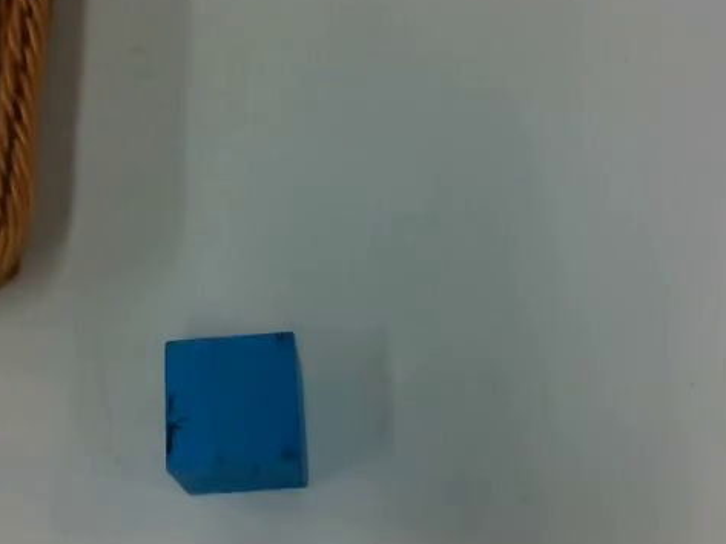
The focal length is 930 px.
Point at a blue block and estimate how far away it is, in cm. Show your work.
Location: (231, 388)
Edge pixels: (227, 337), (238, 491)
Apparent size = sqrt((238 - 227)**2 + (491 - 337)**2) = 154 px
True size ~ 6.2 cm
Depth = focal length * true size / apparent size = 930 * 6.2 / 154 = 37.4 cm
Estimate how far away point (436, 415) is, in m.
0.388
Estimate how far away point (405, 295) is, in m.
0.405
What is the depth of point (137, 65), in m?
0.448
